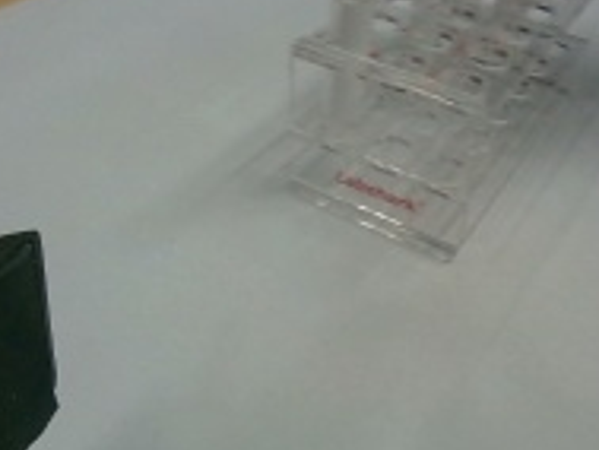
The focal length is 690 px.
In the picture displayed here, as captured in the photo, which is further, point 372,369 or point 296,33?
point 296,33

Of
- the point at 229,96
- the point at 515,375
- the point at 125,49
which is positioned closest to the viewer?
the point at 515,375

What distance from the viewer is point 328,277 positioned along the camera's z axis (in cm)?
27.2

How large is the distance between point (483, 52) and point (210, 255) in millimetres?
134

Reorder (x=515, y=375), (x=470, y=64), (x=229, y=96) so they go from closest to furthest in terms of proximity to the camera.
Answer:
(x=515, y=375)
(x=470, y=64)
(x=229, y=96)

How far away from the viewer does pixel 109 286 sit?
0.27 meters

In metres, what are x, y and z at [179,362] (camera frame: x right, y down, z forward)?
(-0.042, 0.048, 0.242)

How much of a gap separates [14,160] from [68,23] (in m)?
0.13

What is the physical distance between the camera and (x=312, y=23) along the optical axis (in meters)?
0.42

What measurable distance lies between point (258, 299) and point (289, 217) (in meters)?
0.05

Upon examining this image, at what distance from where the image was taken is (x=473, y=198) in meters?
0.31

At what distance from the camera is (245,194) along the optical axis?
0.31m

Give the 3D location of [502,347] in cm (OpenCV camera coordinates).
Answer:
(7.4, 4.4, 24.8)

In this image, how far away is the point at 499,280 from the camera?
272mm

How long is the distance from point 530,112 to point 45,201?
244 millimetres

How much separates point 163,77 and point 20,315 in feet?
1.02

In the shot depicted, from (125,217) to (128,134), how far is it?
6.0 cm

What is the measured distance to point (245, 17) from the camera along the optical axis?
0.43 meters

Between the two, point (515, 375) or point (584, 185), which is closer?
point (515, 375)

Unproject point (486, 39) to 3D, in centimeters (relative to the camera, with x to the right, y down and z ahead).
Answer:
(7.5, -7.4, 27.4)

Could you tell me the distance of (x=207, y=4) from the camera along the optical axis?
44.1 centimetres

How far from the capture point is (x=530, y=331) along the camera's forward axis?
0.831ft

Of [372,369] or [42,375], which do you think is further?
[372,369]
